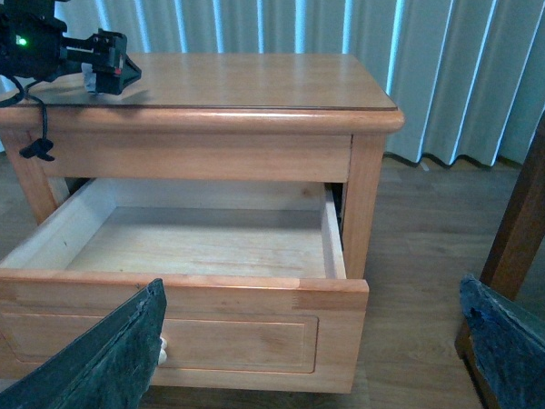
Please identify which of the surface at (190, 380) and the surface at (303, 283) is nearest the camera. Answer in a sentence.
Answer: Pretty sure it's the surface at (303, 283).
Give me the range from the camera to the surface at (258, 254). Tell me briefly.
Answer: Close to 48.9cm.
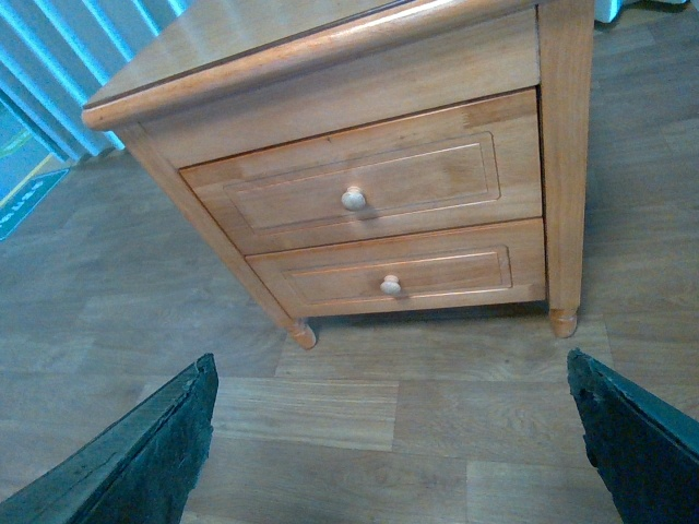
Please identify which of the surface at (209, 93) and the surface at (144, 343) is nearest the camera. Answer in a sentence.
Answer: Pretty sure it's the surface at (209, 93).
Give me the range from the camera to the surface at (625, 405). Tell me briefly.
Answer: Close to 8.1cm.
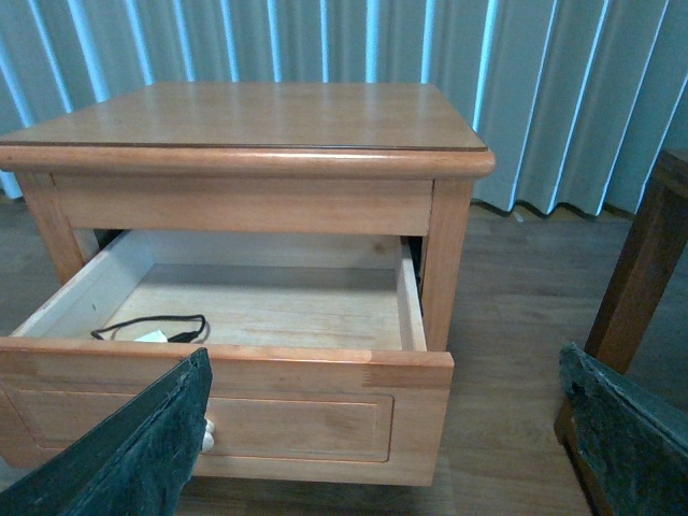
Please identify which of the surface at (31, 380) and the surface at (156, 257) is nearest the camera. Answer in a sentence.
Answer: Pretty sure it's the surface at (31, 380).
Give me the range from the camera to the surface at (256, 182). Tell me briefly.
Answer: Close to 40.9cm.
